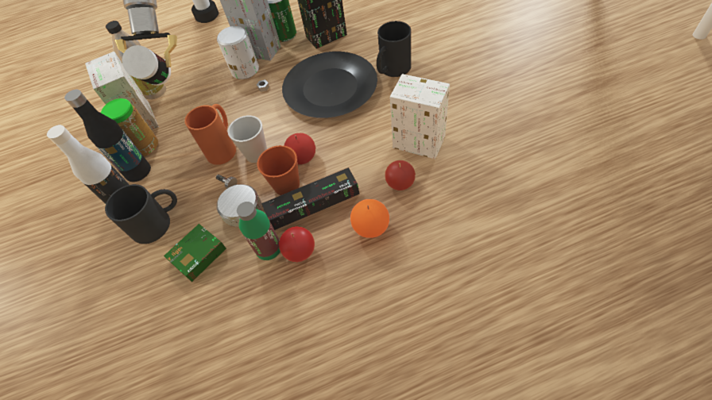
* **the bottle at [110, 139] / the point at [30, 82] distance (inches):** 22.9
* **measured distance the cup at [280, 165] to the box at [195, 252] (inches):** 9.5
* **the cup at [280, 165] depth (from camera) (inches):** 36.3
* **dist the point at [337, 334] to the point at [87, 172] (inches):** 21.4
* **depth excess of the bottle at [110, 139] over the point at [337, 334] (inches):** 5.1
* **farther from viewpoint the point at [30, 82] vs the point at [87, 172]:** point at [30, 82]
